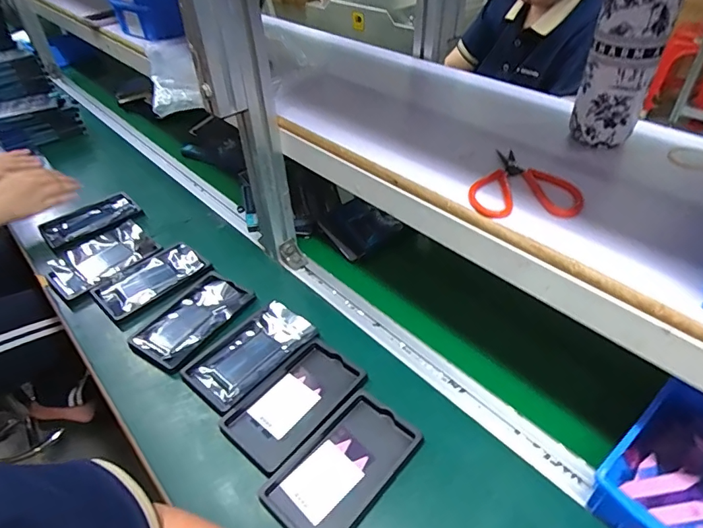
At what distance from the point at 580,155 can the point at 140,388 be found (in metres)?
0.585

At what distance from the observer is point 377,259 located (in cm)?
73.7

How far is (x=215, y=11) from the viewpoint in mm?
502

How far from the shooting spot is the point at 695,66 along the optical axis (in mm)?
2266

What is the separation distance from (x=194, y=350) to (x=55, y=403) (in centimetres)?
79.1

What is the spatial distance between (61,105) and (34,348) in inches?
20.33

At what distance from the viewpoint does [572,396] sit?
26.91 inches

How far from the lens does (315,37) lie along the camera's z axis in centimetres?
81.2

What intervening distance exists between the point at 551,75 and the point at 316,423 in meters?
0.847

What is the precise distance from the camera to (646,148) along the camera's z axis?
0.511 meters

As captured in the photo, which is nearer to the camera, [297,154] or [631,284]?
[631,284]

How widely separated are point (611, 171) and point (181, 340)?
55.8cm

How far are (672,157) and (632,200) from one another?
8.3 centimetres

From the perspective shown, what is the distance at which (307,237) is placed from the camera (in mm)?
781

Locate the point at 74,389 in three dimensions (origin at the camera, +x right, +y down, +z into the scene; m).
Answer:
(-0.676, 0.307, 1.135)

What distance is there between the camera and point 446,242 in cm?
46.9

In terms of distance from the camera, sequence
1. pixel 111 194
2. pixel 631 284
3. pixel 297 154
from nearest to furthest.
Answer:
pixel 631 284, pixel 297 154, pixel 111 194

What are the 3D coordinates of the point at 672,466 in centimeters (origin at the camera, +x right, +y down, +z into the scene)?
(31.3, 19.7, 45.2)

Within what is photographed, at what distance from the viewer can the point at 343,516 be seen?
17.63 inches

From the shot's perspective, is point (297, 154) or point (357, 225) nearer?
point (297, 154)

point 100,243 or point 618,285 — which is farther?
point 100,243

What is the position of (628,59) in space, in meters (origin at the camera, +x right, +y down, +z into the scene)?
(0.267, -0.197, 0.449)

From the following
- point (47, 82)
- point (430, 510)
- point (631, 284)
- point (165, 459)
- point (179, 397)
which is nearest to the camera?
point (631, 284)
